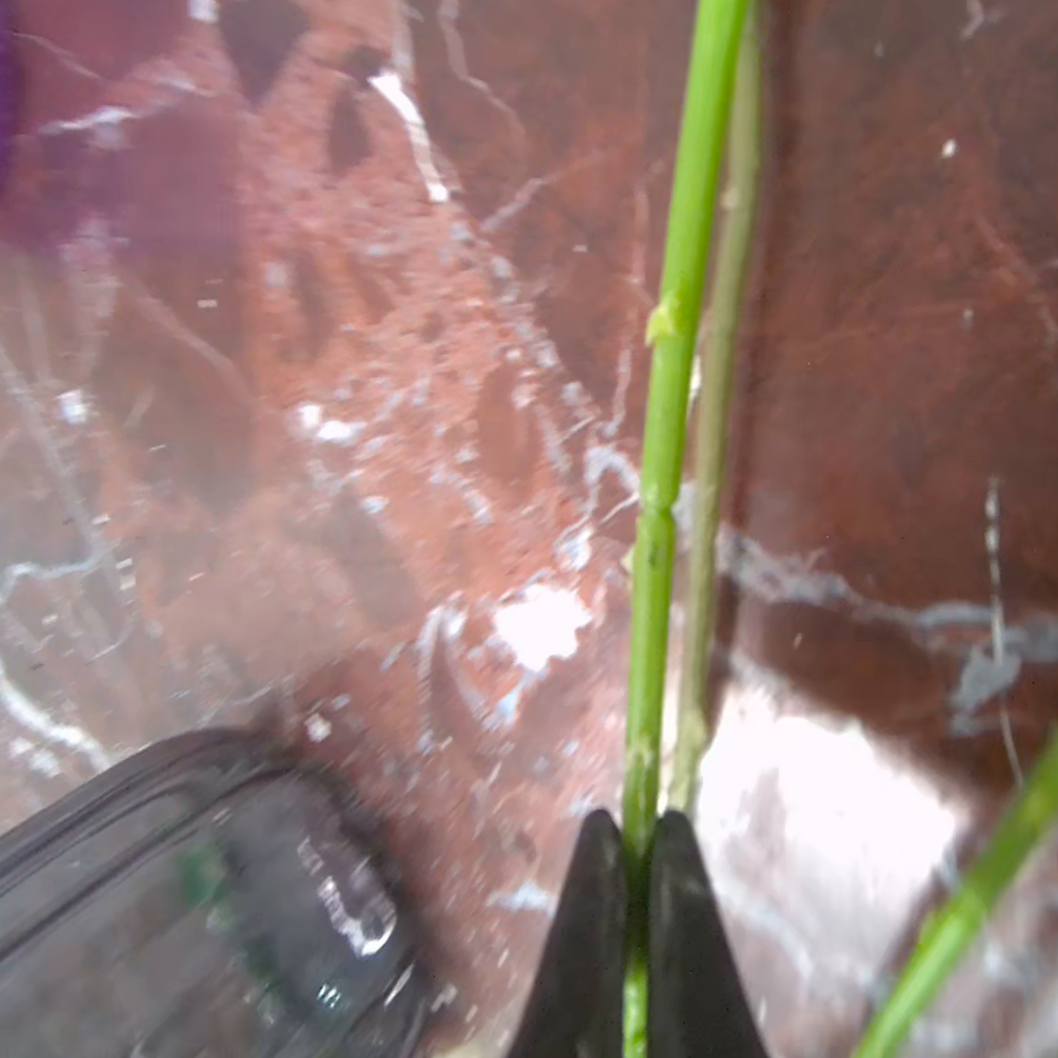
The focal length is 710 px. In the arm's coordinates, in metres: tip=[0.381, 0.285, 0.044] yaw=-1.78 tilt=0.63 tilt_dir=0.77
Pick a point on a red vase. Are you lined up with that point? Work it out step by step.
Red vase: pixel (134, 892)
Spot straight below the gripper: (710, 733)
Error right in the picture ≈ -0.100 m
Error up in the picture ≈ -0.036 m
Picture right, in the arm's axes = (cos(yaw), sin(yaw)) = (cos(-1.78), sin(-1.78)) = (-0.208, -0.978)
Picture up, in the arm's axes = (-sin(yaw), cos(yaw)) = (0.978, -0.208)
Move = error right × picture right + error up × picture up = -0.100 × (-0.208, -0.978) + (-0.036) × (0.978, -0.208) = (-0.014, 0.105) m
New position = tip + move = (0.381, 0.285) + (-0.014, 0.105) = (0.367, 0.390) m
Length of the move = √((-0.014)² + 0.105²) = 0.106 m
Lined up (within 0.02 m)? 0.106 ≥ 0.02, so no
